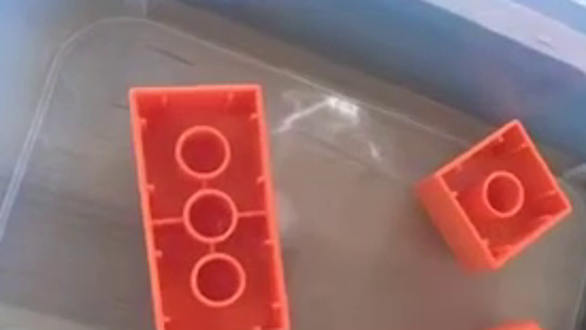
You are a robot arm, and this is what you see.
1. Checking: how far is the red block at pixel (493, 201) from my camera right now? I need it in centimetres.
20.2 cm.
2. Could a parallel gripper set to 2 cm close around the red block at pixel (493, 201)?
No.
